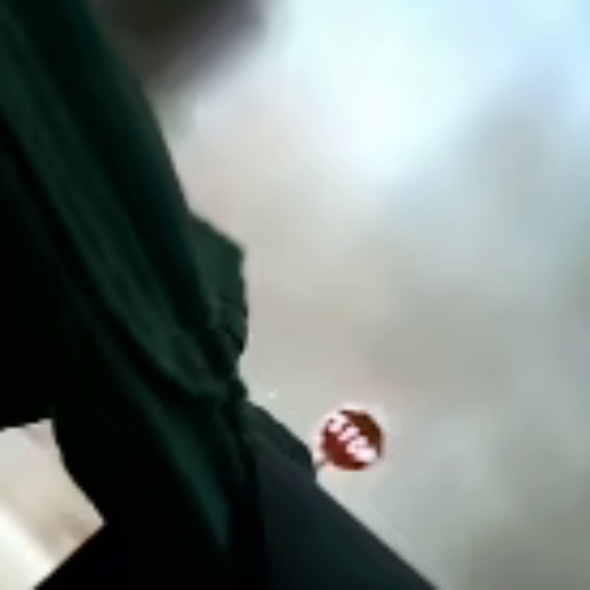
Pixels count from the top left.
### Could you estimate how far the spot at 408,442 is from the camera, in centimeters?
Roughly 47 cm

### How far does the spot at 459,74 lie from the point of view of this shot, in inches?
Roughly 18 in

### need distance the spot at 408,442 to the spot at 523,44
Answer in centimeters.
Roughly 19 cm

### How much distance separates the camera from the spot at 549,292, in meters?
Roughly 0.48 m

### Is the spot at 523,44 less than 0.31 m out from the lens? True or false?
False

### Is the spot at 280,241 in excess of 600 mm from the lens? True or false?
False

